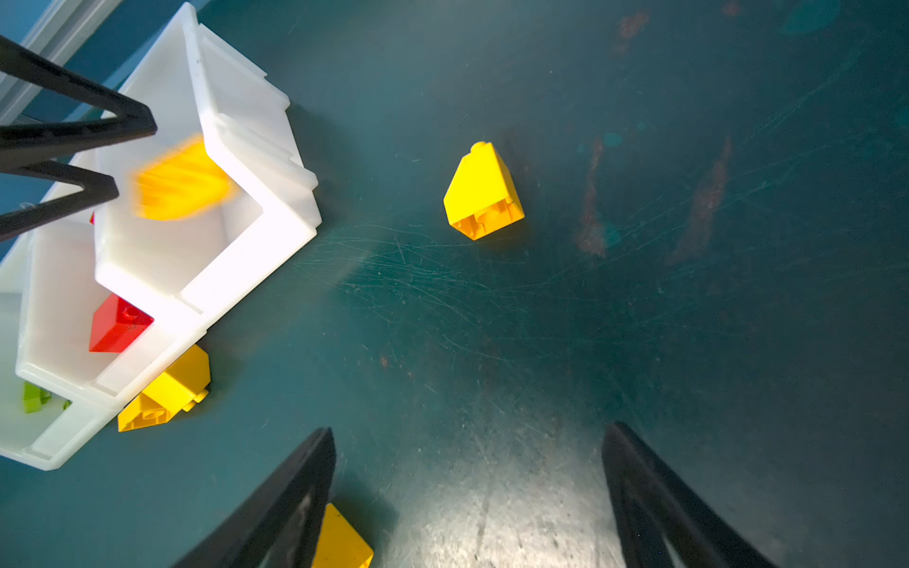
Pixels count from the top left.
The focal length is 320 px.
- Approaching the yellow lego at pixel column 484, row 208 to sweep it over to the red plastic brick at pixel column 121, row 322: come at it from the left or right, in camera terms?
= right
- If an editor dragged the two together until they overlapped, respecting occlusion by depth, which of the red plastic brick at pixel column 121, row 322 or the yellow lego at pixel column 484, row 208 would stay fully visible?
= the yellow lego
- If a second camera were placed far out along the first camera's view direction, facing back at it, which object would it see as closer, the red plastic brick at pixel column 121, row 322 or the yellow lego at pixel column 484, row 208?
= the red plastic brick
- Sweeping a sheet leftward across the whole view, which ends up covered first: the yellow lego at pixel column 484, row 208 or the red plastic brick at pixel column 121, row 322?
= the yellow lego
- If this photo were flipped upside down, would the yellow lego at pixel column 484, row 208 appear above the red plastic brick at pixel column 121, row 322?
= no
